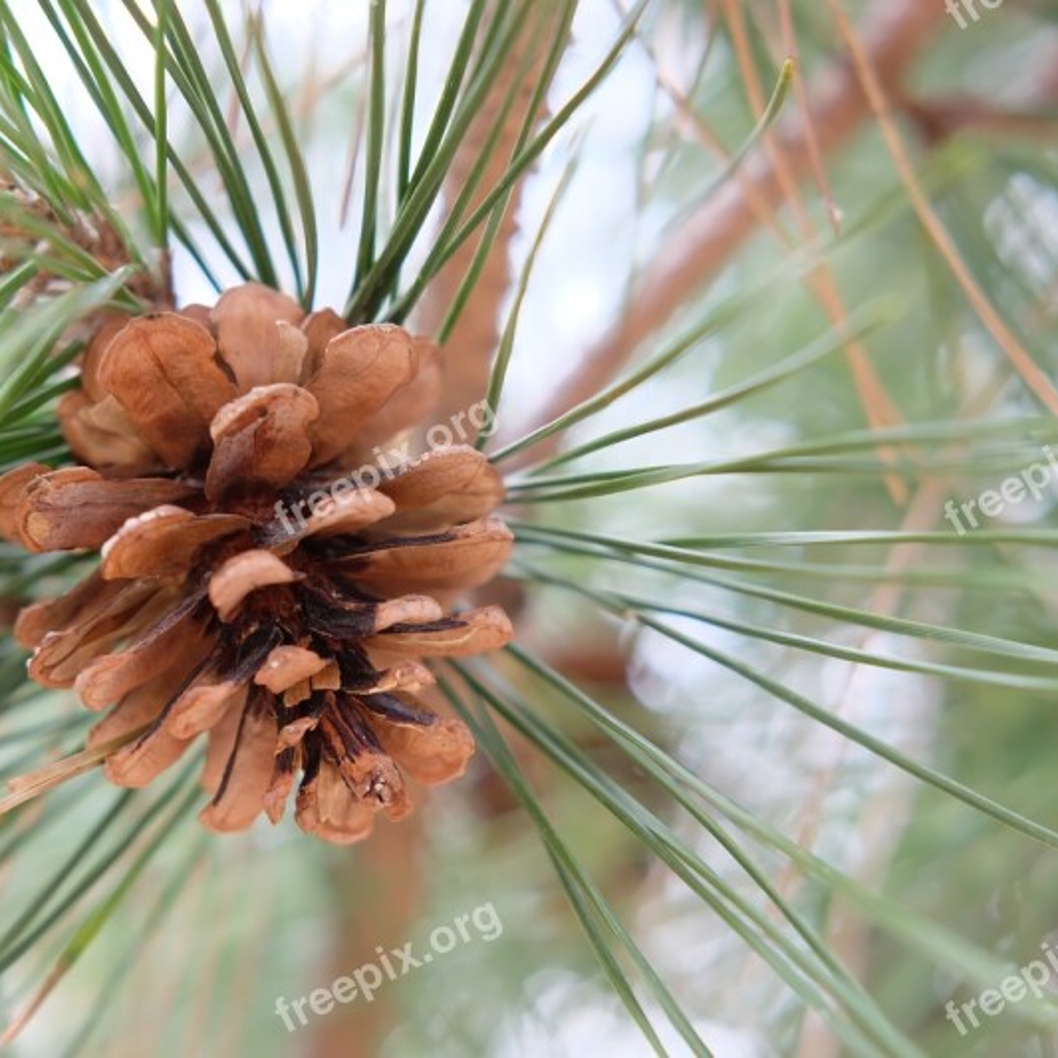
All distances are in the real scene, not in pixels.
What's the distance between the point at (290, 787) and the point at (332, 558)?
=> Straight line: 1.1 inches.
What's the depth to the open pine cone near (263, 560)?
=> 8.4 inches, roughly.
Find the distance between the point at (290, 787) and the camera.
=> It's about 8.8 inches away.
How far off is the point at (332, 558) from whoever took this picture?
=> 9.2 inches or so.
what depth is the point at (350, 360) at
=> Depth: 8.9 inches.
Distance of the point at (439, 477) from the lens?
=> Approximately 9.1 inches.
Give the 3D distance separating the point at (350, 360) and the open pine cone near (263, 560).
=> About 1.1 inches, straight-line.
